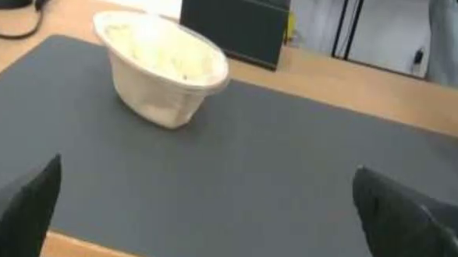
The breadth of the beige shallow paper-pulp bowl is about 140 mm.
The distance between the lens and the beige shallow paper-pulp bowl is 438 mm.
